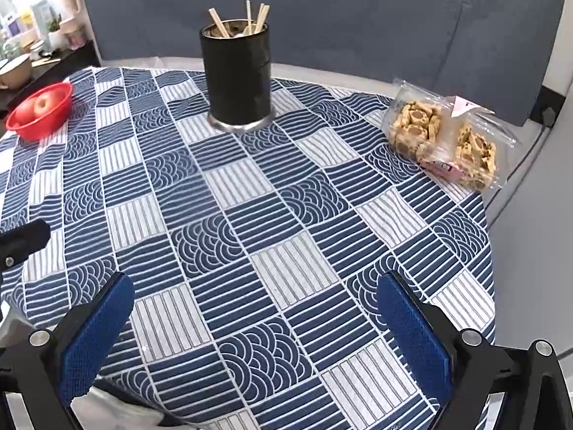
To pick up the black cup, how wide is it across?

10 cm

